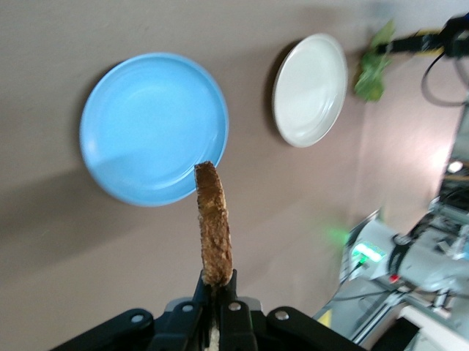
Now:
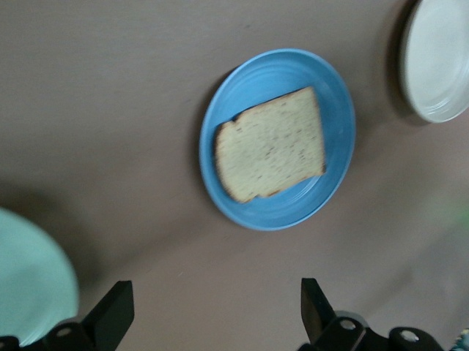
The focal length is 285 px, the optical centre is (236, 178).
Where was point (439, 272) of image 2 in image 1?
[290, 269]
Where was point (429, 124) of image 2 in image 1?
[292, 147]
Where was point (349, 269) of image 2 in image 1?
hidden
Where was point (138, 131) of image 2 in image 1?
[22, 89]
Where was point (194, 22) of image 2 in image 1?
[96, 9]
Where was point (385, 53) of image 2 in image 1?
[263, 82]
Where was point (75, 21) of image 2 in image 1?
out of view
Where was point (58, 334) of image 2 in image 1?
on the gripper
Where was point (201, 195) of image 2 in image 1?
[79, 162]
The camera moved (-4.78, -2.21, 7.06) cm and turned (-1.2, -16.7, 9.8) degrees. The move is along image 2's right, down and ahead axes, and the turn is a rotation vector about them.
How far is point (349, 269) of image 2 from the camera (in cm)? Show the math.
Same point in image 1: hidden, so can't triangulate
Estimated depth ≈ 45.8 cm
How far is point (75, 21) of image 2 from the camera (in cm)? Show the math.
Same point in image 1: out of view, so can't triangulate
Estimated depth ≈ 22.4 cm
